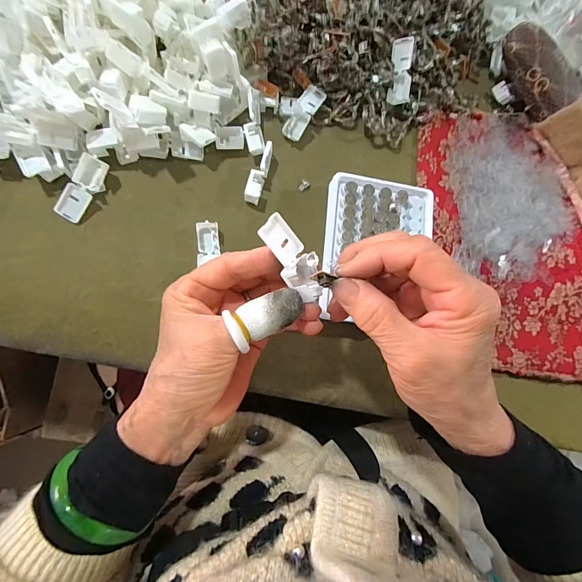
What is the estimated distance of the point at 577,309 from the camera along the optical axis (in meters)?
0.341

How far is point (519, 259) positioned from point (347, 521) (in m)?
0.292

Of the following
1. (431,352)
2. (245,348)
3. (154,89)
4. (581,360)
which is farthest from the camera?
(581,360)

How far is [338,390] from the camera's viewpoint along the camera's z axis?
0.306 meters

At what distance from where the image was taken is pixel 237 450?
1.128 feet

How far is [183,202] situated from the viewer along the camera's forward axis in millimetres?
308

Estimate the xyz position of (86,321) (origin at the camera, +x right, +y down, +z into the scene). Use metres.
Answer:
(-0.166, 0.024, 0.281)

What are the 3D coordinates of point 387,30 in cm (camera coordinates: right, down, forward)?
(9.5, -25.6, 34.1)

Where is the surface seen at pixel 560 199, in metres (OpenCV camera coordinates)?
(0.281, -0.095, 0.362)

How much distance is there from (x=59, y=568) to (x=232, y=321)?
0.189m

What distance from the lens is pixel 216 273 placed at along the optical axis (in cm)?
21.4

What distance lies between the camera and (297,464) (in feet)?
1.005

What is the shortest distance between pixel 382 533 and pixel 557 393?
255 millimetres

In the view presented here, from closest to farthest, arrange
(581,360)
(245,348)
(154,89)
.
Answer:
(245,348) < (154,89) < (581,360)

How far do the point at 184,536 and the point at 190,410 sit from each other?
15.0cm

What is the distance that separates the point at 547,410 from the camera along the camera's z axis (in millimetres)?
343

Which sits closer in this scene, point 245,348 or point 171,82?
point 245,348

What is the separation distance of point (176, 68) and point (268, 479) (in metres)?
0.355

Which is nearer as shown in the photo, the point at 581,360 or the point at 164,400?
the point at 164,400

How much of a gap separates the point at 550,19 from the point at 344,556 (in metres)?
0.555

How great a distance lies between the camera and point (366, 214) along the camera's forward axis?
12.00 inches

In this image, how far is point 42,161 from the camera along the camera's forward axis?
0.903ft

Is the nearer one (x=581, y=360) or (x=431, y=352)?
(x=431, y=352)
